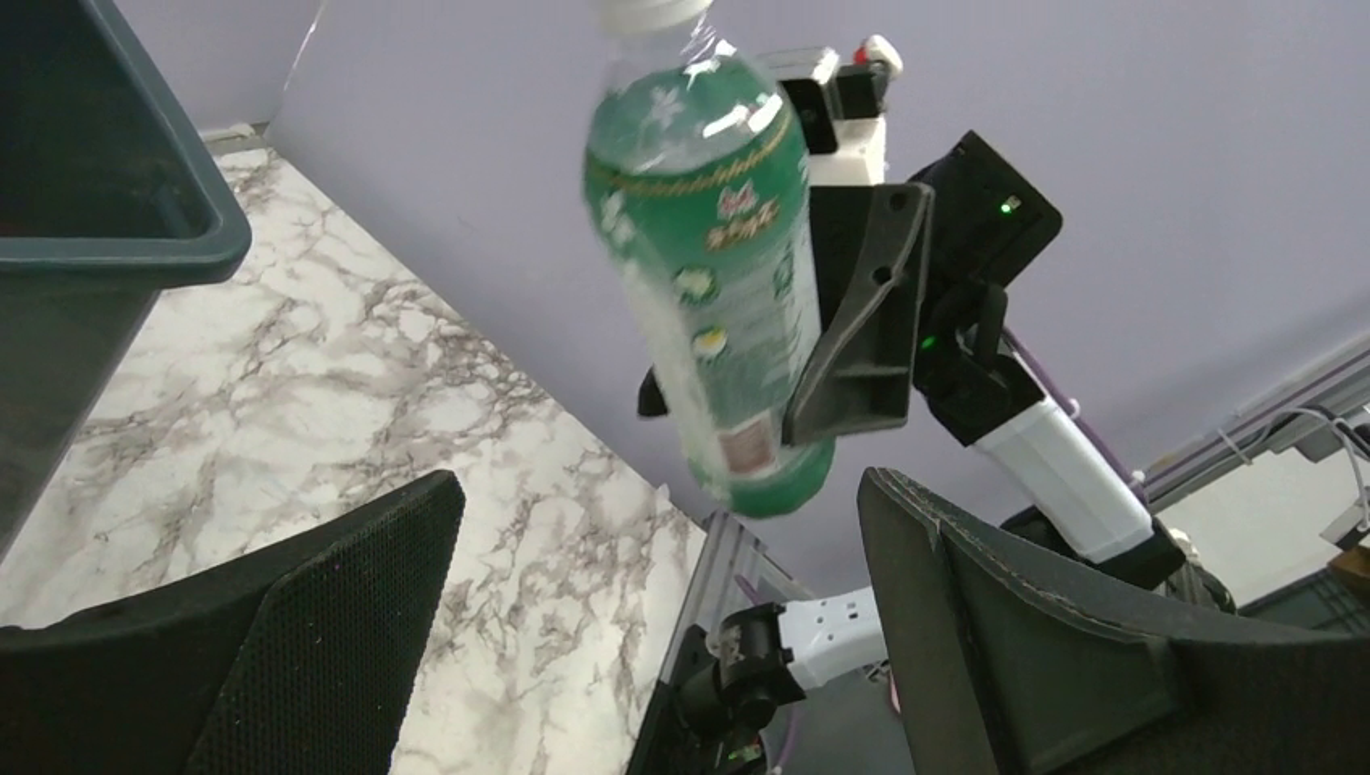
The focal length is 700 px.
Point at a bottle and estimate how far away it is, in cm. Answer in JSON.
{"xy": [697, 154], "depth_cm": 17.1}
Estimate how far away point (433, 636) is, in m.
0.564
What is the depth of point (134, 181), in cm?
24.3
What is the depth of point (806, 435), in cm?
25.0
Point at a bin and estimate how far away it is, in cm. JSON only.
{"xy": [121, 213], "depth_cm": 24.7}
